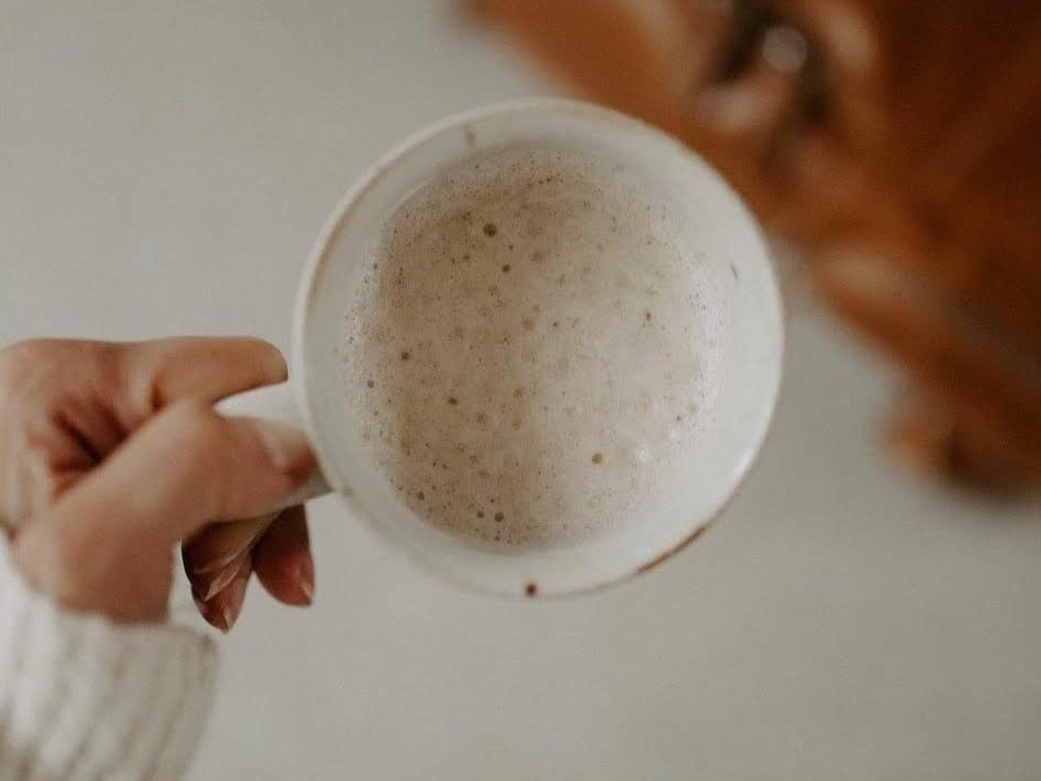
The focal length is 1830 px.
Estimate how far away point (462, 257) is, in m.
0.365
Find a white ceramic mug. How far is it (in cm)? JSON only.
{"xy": [694, 470], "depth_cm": 35.7}
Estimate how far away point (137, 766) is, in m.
0.341
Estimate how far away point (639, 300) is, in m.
0.370
